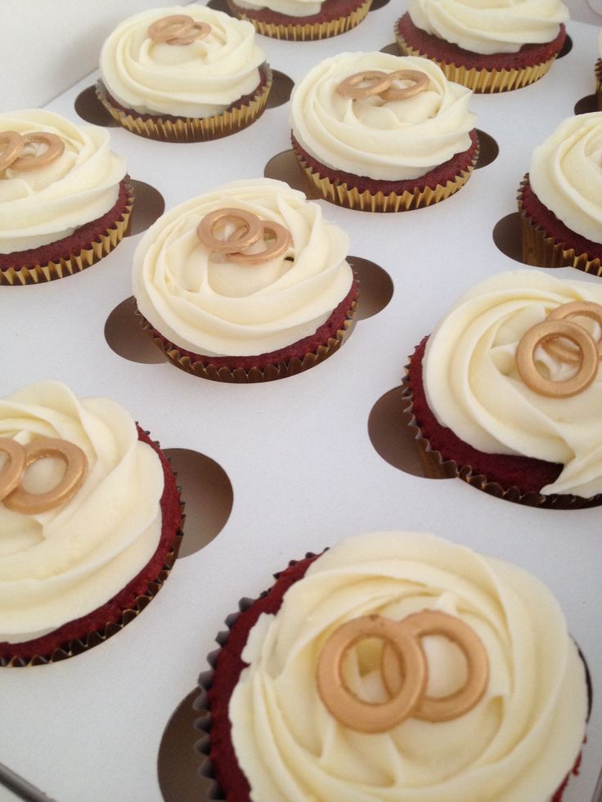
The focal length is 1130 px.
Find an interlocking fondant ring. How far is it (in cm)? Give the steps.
Location: (400, 670)
Edges: (318, 683), (487, 659)
Size in pixels = √((487 − 318)² + (683 − 659)²) = 171 px
Physical size ≈ 3.6 cm
Distance = focal length × physical size / size in pixels = 1130 × 3.6 / 171 = 23.8 cm
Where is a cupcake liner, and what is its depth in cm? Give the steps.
Location: (251, 373)
Edges: (169, 360), (339, 347)
Size in pixels = √((339 − 169)² + (360 − 347)²) = 170 px
Physical size ≈ 5.0 cm
Distance = focal length × physical size / size in pixels = 1130 × 5.0 / 170 = 33.2 cm
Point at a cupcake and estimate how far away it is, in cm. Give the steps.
Location: (244, 283)
Edges: (133, 280), (356, 286)
Size in pixels = √((356 − 133)² + (286 − 280)²) = 223 px
Physical size ≈ 6.4 cm
Distance = focal length × physical size / size in pixels = 1130 × 6.4 / 223 = 32.4 cm
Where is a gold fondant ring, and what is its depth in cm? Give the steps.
Location: (348, 699)
Edges: (360, 732), (380, 617)
Size in pixels = √((380 − 360)² + (732 − 617)²) = 117 px
Physical size ≈ 2.5 cm
Distance = focal length × physical size / size in pixels = 1130 × 2.5 / 117 = 24.1 cm
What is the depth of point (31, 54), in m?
0.41
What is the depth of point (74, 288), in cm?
35.8
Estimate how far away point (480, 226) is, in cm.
36.9
